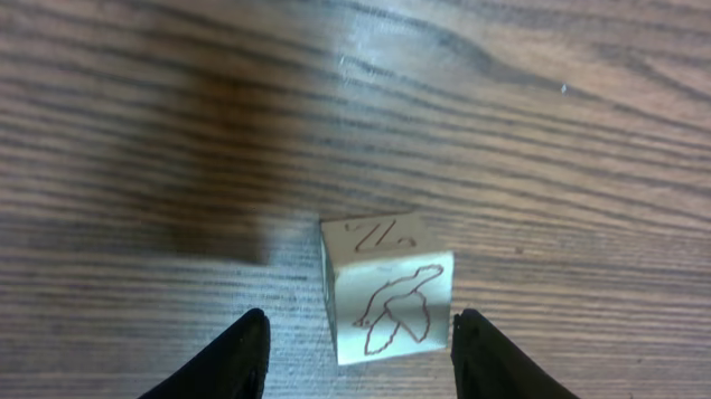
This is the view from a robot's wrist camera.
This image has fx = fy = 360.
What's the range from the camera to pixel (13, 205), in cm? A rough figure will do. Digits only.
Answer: 10
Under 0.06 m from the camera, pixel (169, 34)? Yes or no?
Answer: no
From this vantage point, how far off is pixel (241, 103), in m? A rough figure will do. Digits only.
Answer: 0.10
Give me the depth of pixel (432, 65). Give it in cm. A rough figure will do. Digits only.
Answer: 11
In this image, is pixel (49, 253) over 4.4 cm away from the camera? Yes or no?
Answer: yes
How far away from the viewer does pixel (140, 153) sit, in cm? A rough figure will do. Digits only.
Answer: 10
